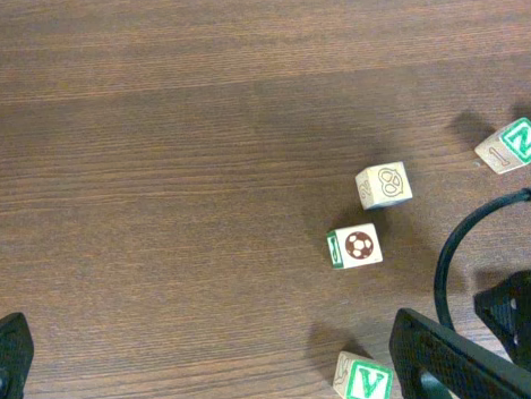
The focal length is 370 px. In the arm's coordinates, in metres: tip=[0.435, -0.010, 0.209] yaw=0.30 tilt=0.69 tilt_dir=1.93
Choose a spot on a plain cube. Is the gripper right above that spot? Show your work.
Plain cube: pixel (383, 181)
Where the gripper would land: (225, 302)
Error right in the picture ≈ 0.125 m
Error up in the picture ≈ 0.094 m
Picture right, in the arm's axes = (cos(yaw), sin(yaw)) = (cos(0.30), sin(0.30)) = (0.955, 0.296)
Picture up, in the arm's axes = (-sin(yaw), cos(yaw)) = (-0.296, 0.955)
Move = error right × picture right + error up × picture up = 0.125 × (0.955, 0.296) + 0.094 × (-0.296, 0.955) = (0.092, 0.127) m
Target = tip + move = (0.435, -0.010) + (0.092, 0.127) = (0.527, 0.117) m
Distance to move = √(0.092² + 0.127²) = 0.157 m
Lined up (within 0.02 m)? 0.157 ≥ 0.02, so no
